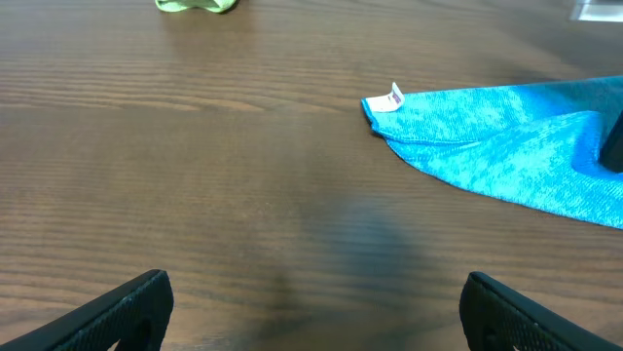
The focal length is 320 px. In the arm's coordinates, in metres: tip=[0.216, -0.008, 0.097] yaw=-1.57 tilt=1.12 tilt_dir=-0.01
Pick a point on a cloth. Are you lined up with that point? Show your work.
Cloth: pixel (507, 140)
Going straight down, the gripper lands: below the image
Gap right in the image ≈ 0.173 m
Gap up in the image ≈ 0.164 m
Image right, in the arm's axes = (cos(yaw), sin(yaw)) = (cos(-1.57), sin(-1.57)) = (0.001, -1.000)
Image up, in the arm's axes = (-sin(yaw), cos(yaw)) = (1.000, 0.001)
Move = gap right * image right + gap up * image up = 0.173 * (0.001, -1.000) + 0.164 * (1.000, 0.001) = (0.164, -0.173) m
New position = tip + move = (0.216, -0.008) + (0.164, -0.173) = (0.380, -0.181) m
Distance to move = sqrt(0.164^2 + (-0.173)^2) = 0.238 m
Lined up (within 0.02 m)? 0.238 >= 0.02, so no
